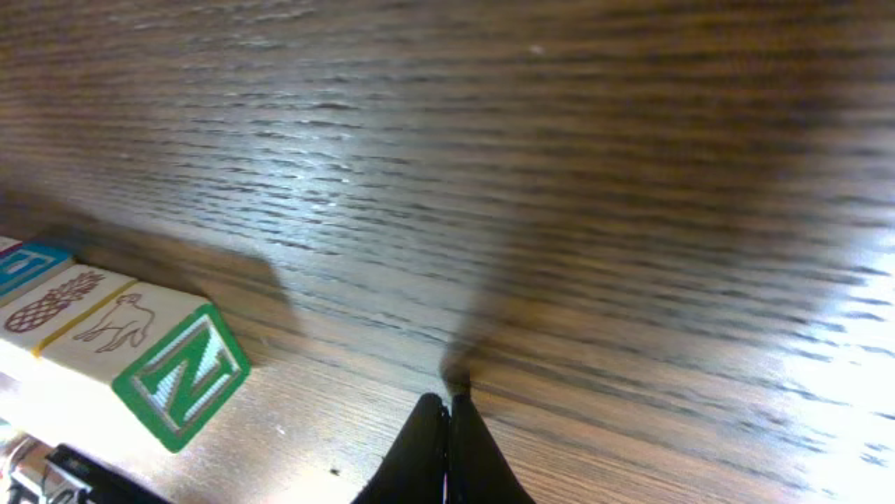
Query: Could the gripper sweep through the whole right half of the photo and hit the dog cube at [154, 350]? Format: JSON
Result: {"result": "no"}
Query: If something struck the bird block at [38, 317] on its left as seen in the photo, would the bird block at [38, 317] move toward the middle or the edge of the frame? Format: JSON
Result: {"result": "the middle"}
